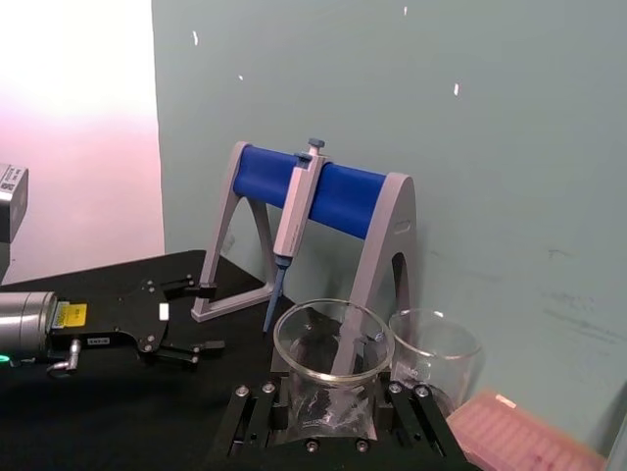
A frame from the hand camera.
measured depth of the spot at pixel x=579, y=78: 328 mm
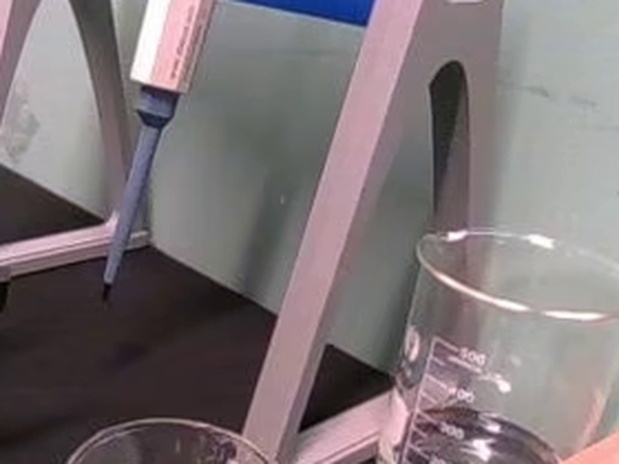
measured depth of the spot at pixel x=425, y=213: 494 mm
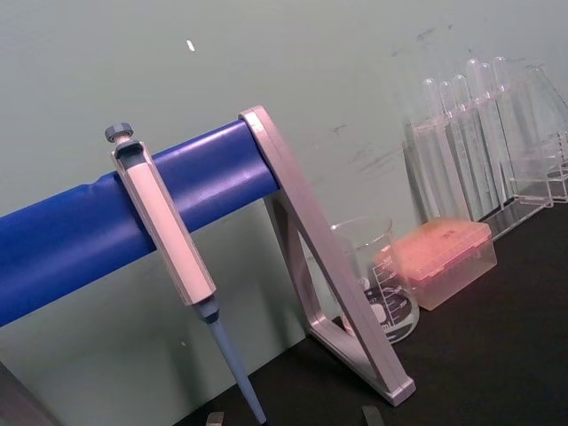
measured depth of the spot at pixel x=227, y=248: 397 mm
